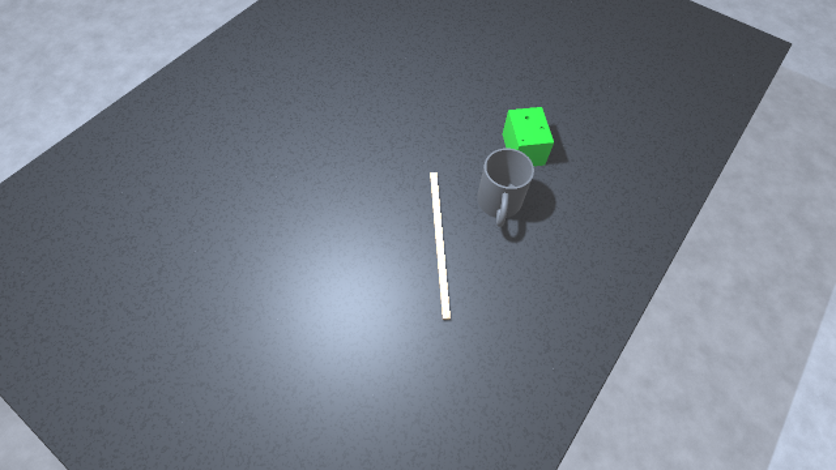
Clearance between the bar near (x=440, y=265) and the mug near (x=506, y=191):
2.4 in
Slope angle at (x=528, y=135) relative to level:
0°
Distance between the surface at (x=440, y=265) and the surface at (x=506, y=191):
5.6 in
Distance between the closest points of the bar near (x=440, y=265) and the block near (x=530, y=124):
5.0 in
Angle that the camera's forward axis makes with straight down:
28°
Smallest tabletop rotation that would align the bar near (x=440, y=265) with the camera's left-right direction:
87°
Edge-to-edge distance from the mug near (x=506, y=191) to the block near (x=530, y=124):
1.1 in
